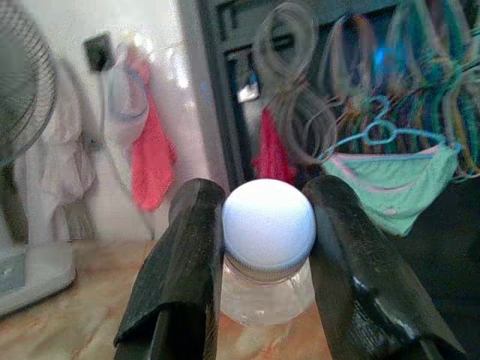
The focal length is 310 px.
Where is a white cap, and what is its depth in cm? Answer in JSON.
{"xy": [268, 217], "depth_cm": 8.5}
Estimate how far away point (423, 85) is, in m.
0.56
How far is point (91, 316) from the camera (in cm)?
44.5
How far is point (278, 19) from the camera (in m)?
0.62
